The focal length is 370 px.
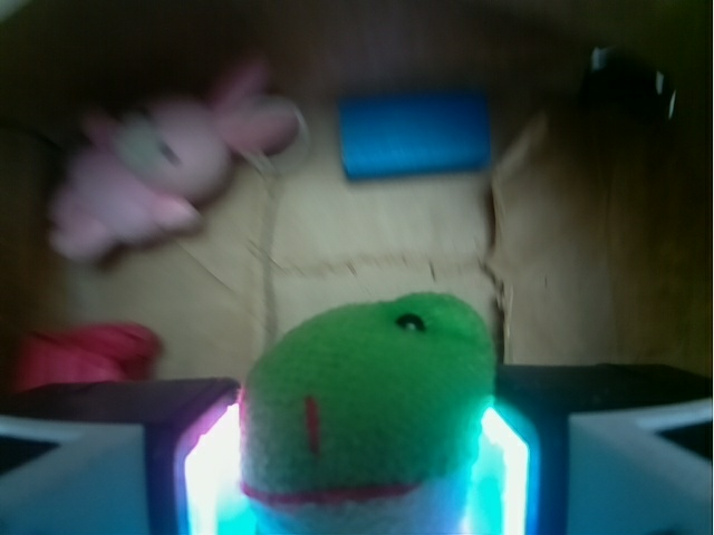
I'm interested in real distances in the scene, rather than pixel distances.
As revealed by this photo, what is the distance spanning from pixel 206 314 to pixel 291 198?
0.06 meters

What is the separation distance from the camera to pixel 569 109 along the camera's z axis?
155 millimetres

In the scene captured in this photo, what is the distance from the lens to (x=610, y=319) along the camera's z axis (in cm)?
15.7

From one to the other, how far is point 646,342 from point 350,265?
133mm

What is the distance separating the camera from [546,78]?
156mm

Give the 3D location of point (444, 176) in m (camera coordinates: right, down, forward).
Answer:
(0.047, -0.043, 0.165)

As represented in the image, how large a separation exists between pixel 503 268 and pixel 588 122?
2.92 inches

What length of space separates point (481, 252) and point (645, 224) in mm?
69

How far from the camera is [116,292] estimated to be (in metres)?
0.16

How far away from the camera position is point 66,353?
4.86 inches

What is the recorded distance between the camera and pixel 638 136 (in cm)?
14.0

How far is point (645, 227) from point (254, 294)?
6.66 inches

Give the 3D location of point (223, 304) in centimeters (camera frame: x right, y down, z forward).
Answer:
(-5.1, 1.4, 16.3)

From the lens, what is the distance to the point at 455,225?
0.16 m

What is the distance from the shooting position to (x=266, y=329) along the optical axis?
0.16m

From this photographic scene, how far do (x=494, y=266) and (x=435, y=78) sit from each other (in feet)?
0.28

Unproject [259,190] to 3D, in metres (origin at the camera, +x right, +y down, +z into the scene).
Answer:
(-0.036, -0.037, 0.166)

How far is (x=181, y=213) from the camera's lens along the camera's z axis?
0.14 meters
